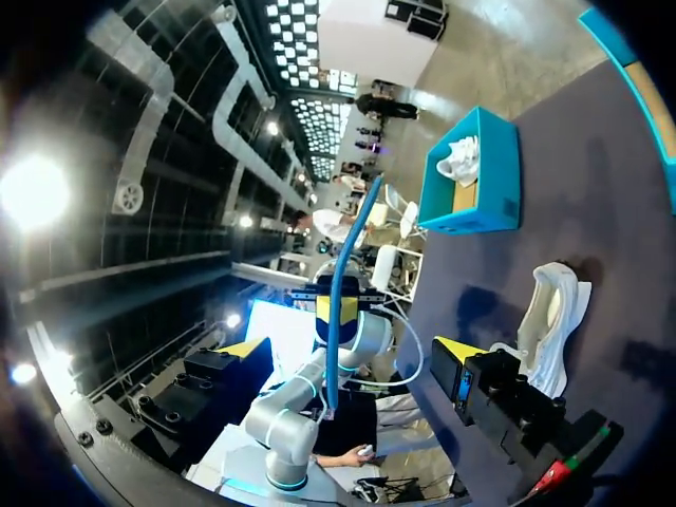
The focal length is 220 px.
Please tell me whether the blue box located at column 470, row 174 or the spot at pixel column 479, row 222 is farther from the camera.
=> The blue box located at column 470, row 174
